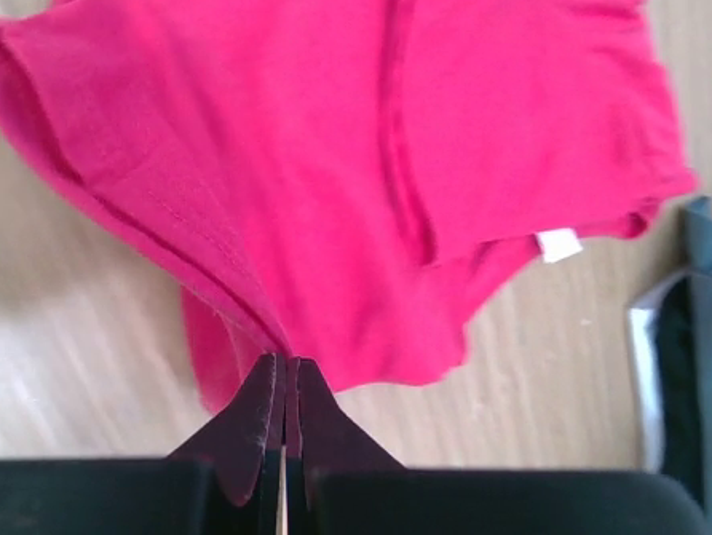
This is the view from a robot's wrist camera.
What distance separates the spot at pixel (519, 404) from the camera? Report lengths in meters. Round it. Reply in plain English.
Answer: The depth is 0.41 m.
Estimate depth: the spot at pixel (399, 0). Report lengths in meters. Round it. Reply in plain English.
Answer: It's about 0.29 m away.
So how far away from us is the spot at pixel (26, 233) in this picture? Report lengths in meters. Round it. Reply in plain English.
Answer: About 0.22 m from the camera.
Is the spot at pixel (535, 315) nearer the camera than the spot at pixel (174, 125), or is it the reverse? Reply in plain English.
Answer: The spot at pixel (174, 125), by the look of it.
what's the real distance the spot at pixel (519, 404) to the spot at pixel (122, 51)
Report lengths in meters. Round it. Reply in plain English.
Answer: Estimated: 0.31 m.
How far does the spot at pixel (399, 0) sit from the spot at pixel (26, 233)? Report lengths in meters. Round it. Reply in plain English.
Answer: It comes to 0.19 m.
